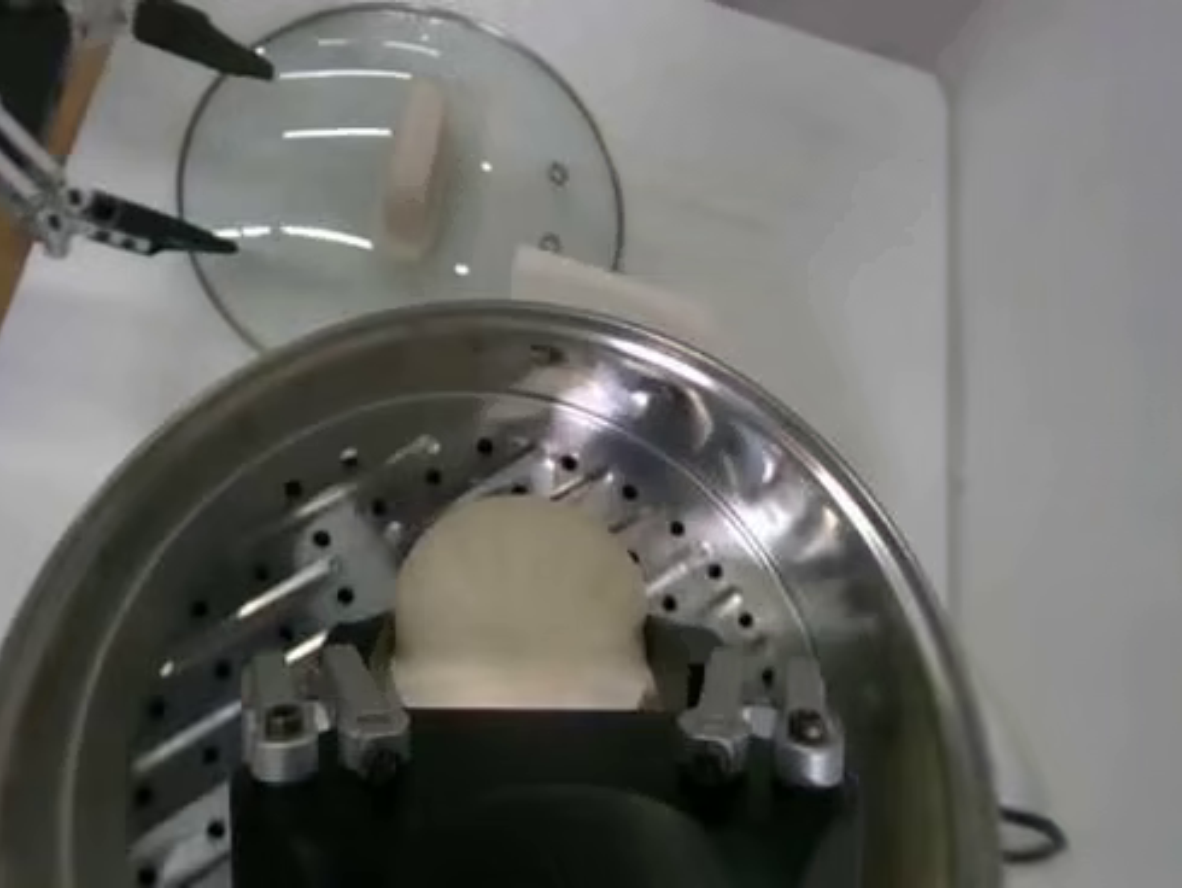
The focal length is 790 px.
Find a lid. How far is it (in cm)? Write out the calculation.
Location: (293, 141)
Opposite edges: (182, 204), (587, 114)
Apparent size = sqrt((587 - 182)^2 + (204 - 114)^2) = 415 px
Real size ≈ 27.3 cm
Distance from the camera = focal length * real size / apparent size = 790 * 27.3 / 415 = 52.0 cm
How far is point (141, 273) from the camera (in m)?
0.470
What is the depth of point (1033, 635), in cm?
43.5
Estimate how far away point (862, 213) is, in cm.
55.9
